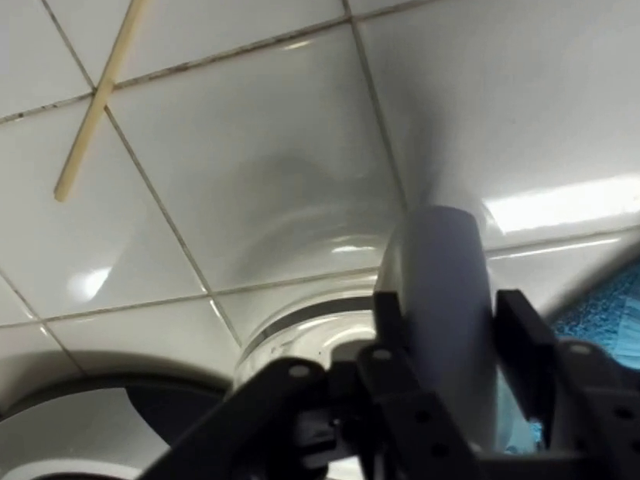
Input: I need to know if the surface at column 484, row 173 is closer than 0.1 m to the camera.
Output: no
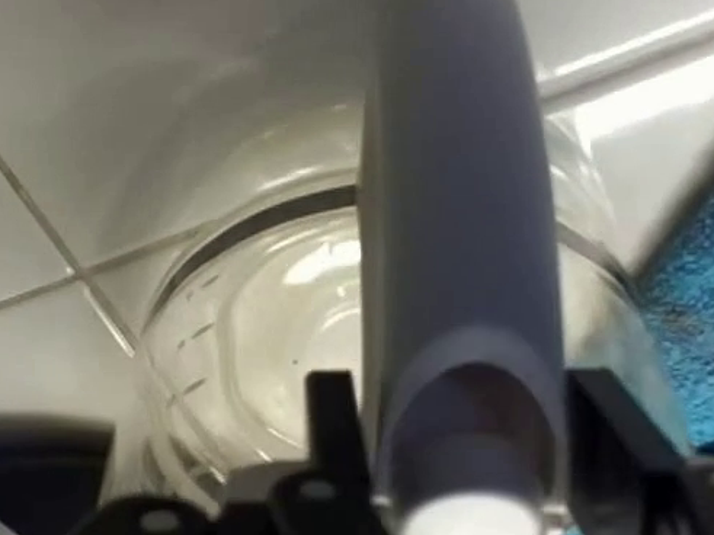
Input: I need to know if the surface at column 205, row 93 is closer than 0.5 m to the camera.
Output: yes
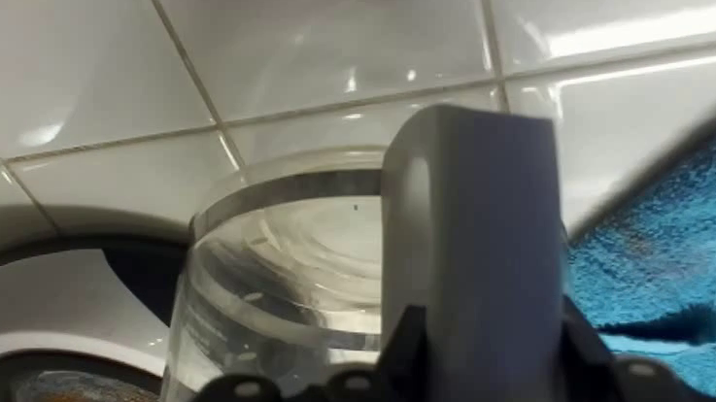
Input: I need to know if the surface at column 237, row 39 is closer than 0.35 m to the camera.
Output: yes
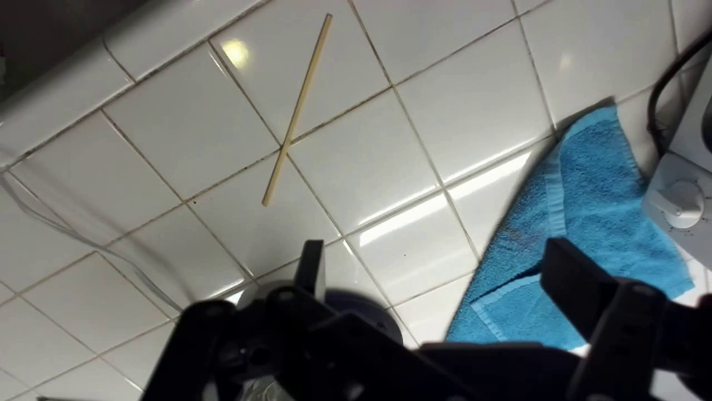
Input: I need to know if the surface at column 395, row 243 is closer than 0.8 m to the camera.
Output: yes
